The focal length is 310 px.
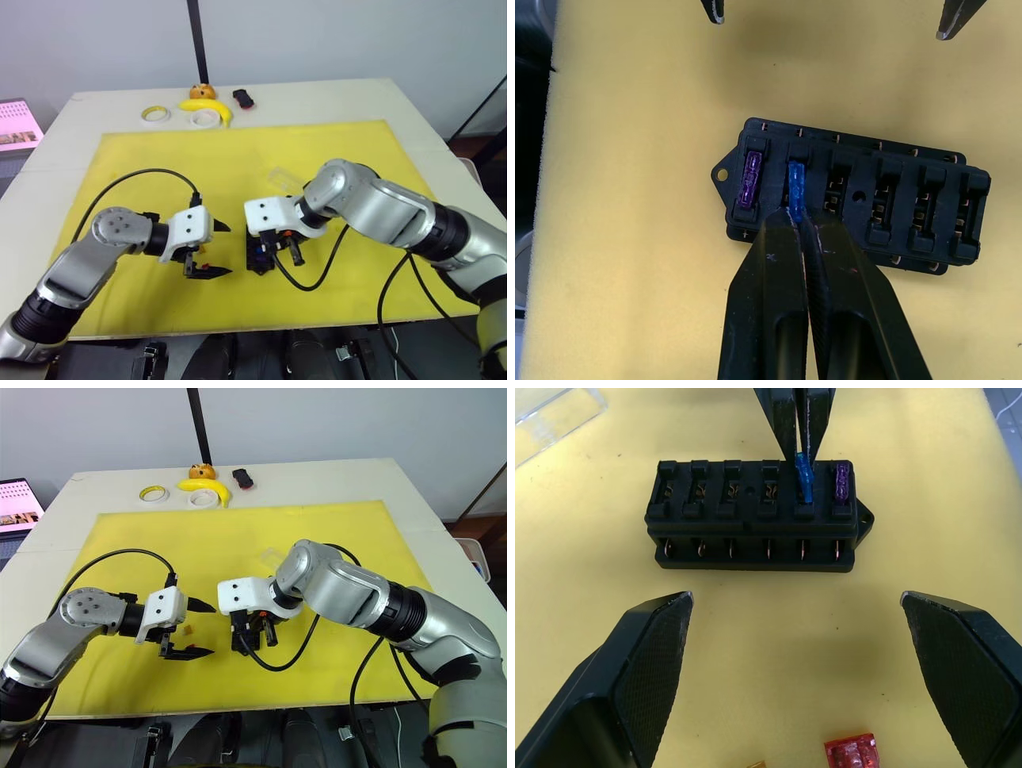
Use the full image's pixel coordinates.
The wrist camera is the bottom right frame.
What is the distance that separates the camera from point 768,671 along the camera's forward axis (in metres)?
0.124

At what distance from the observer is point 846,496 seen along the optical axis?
124 mm

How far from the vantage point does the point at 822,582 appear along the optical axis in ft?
0.461

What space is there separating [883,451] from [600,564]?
0.158 meters

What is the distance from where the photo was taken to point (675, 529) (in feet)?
0.434

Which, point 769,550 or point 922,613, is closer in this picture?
point 922,613

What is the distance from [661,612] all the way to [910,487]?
0.138 m

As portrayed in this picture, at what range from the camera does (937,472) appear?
16.1cm

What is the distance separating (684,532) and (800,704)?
8.4cm

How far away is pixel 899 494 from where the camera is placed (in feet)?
0.513

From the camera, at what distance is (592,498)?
6.69 inches

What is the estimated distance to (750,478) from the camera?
134 millimetres

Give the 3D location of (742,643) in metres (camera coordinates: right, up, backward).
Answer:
(-0.011, -0.028, -0.130)

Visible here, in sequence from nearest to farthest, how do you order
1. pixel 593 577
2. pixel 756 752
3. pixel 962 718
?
1. pixel 962 718
2. pixel 756 752
3. pixel 593 577

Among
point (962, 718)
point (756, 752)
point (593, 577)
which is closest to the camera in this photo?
point (962, 718)

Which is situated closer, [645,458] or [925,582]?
[925,582]

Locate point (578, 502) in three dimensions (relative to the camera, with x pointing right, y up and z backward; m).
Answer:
(-0.105, 0.040, -0.170)

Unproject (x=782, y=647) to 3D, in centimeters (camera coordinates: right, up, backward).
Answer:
(0.5, -3.0, -12.8)

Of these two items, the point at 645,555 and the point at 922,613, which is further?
the point at 645,555

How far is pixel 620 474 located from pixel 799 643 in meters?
0.137

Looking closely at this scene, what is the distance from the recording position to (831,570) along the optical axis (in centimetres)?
13.9

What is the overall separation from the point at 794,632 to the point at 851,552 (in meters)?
0.042
